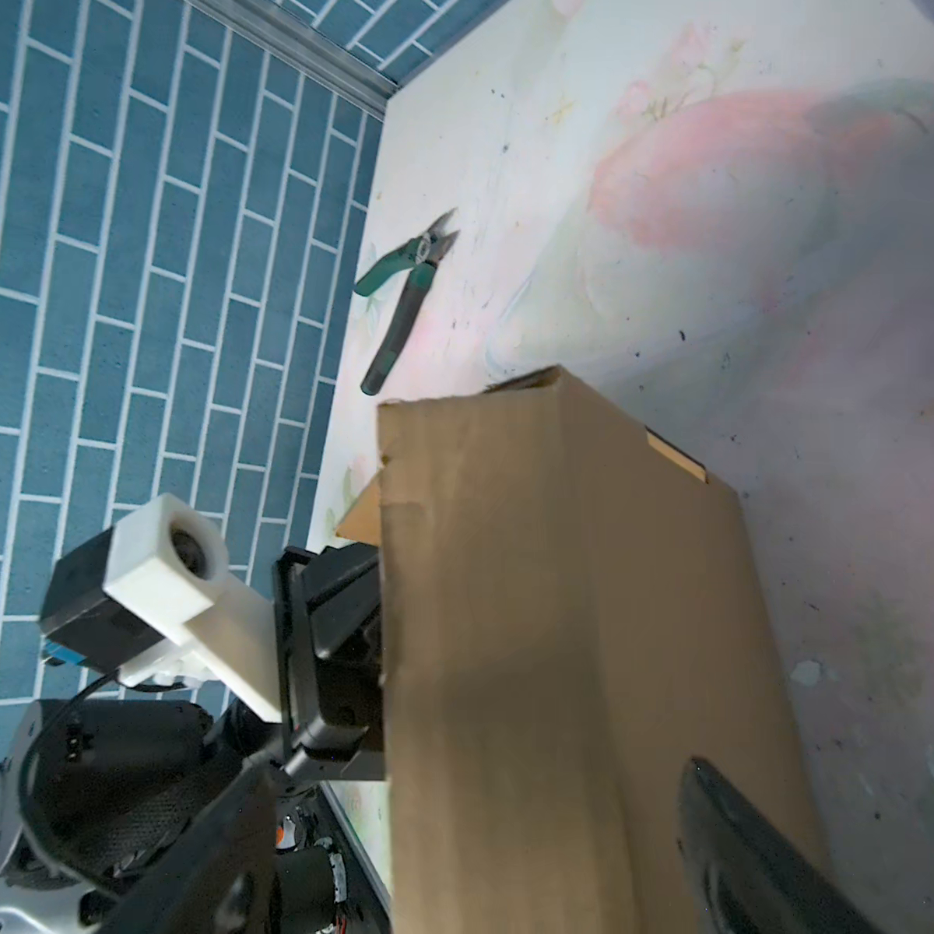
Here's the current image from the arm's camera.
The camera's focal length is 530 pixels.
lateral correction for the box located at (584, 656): Right
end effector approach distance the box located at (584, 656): 2.0 cm
